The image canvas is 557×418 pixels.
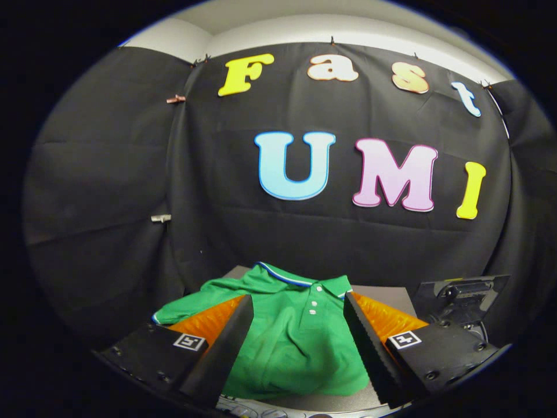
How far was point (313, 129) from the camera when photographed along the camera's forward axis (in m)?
0.671

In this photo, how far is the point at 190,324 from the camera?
7.7 centimetres

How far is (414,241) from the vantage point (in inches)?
25.85

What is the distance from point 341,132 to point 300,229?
49.1cm

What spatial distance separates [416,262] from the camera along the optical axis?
26.23 inches

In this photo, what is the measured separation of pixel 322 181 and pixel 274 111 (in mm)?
399

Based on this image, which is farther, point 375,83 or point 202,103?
point 202,103

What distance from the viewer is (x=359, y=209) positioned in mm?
701

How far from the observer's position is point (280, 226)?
799 mm

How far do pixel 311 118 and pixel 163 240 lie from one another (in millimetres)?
929

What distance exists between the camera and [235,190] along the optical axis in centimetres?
80.6

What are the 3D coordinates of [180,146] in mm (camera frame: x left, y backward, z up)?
(470, -742, 333)

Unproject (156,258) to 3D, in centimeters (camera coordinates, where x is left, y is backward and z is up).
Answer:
(61.4, -74.4, -26.9)

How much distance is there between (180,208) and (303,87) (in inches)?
32.97

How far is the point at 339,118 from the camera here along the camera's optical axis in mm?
634

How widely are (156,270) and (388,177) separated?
1.169m

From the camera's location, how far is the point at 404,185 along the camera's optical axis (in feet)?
2.060

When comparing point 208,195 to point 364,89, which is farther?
point 208,195

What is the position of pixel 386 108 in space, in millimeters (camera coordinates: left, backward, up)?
(-427, -568, 486)

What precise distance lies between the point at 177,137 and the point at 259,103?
41.4 cm
